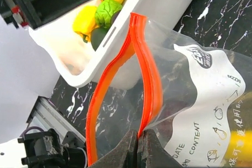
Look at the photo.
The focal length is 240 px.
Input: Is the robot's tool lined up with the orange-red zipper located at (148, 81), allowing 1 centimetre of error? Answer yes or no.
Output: no
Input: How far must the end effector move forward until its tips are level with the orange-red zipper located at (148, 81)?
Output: about 1.9 centimetres
